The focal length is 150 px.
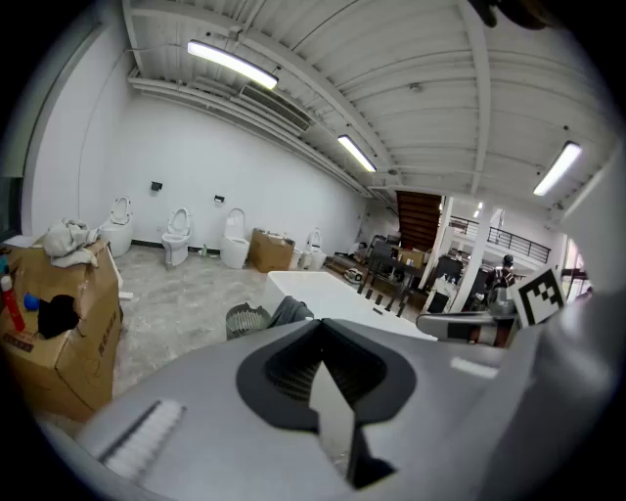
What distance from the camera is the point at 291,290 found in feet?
4.201

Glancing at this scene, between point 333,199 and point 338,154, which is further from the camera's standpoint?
point 333,199

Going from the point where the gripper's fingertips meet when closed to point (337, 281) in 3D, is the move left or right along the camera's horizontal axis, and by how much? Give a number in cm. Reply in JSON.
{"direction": "right", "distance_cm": 21.6}

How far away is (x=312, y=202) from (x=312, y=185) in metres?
0.399

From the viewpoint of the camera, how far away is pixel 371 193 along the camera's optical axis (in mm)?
4136

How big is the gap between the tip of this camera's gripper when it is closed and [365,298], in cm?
116.4

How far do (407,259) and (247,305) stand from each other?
3.159m

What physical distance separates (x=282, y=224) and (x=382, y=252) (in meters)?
2.528

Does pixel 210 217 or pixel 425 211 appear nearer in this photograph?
pixel 210 217

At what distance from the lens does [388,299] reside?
2917 millimetres

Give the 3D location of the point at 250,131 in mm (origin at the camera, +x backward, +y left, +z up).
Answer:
(-2108, 1152, 2116)

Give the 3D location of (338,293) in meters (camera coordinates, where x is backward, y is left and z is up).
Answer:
(-1.331, -0.220, -0.407)

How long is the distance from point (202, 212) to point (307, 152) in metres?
2.262

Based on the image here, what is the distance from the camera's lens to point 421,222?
148.06 inches

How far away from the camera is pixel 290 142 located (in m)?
2.385

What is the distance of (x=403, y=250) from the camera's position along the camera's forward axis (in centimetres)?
306.2

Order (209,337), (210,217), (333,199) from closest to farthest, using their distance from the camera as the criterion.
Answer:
(209,337) → (210,217) → (333,199)

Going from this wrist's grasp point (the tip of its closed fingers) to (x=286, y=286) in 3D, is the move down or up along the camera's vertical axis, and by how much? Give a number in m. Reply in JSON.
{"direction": "down", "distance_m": 0.266}

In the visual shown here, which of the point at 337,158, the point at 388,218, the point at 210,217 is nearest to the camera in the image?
the point at 210,217

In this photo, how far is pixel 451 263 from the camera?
7.937ft

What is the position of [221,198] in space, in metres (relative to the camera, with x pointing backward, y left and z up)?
(-2.220, 1.611, 0.884)

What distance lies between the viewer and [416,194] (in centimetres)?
332.7

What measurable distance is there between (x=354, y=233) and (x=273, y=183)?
126.57 inches

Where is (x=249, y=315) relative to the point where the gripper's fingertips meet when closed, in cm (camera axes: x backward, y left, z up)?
(-93.9, 52.1, -46.8)

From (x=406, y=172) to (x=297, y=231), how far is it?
113.14 inches

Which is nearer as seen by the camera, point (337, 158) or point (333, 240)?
point (337, 158)

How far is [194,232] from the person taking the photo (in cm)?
211.8
